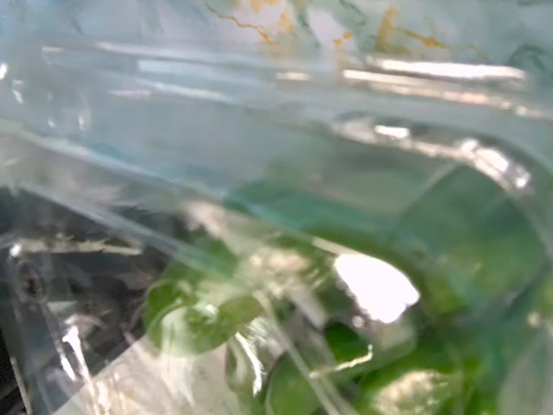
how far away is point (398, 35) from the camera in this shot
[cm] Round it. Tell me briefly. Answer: The range from the camera to point (398, 35) is 12cm.
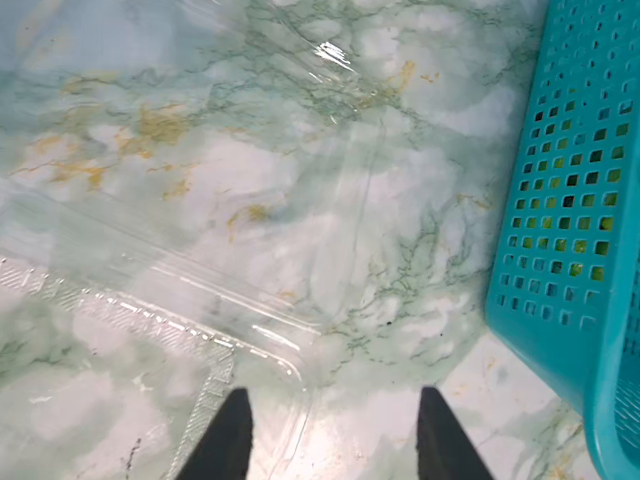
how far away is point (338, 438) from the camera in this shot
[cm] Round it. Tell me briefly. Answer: The range from the camera to point (338, 438) is 26cm.
